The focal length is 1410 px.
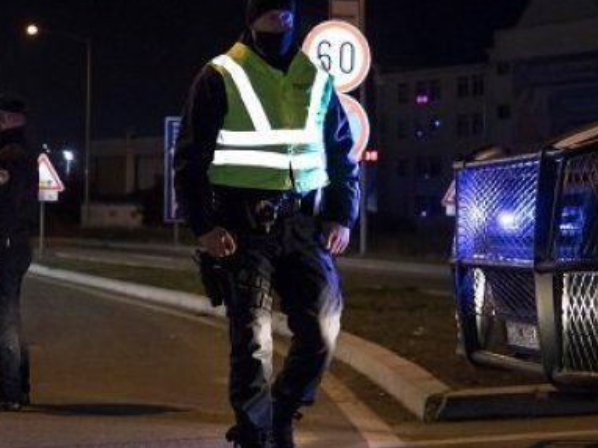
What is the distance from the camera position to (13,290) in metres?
8.57

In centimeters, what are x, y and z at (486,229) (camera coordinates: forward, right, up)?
(692, 92, -3)

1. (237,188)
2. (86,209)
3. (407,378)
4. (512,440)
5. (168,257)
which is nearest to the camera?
(237,188)

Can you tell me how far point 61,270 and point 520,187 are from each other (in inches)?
882

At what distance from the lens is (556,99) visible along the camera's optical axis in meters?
79.6

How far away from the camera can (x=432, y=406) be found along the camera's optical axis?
8202 millimetres

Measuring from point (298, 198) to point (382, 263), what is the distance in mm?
29523

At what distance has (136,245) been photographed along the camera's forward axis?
53.2 m

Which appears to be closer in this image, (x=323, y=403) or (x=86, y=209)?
(x=323, y=403)

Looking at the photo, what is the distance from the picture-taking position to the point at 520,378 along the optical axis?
8757mm

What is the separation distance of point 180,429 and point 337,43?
623cm

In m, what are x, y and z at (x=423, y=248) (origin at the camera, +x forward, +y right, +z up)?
(44.04, 3.89, -0.76)

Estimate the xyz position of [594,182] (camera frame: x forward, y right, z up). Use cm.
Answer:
(594, 125, 18)

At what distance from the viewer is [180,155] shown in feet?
19.0

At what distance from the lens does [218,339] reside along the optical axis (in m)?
13.9

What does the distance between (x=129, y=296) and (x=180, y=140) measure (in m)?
15.5

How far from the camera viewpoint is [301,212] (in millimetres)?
5893

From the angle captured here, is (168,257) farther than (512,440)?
Yes

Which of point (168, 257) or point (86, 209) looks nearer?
point (168, 257)

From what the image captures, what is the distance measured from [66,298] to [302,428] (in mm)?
12928

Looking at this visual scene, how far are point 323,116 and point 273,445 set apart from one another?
1456 mm

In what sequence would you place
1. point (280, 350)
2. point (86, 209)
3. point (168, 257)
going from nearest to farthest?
point (280, 350), point (168, 257), point (86, 209)

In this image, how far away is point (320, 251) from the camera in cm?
595
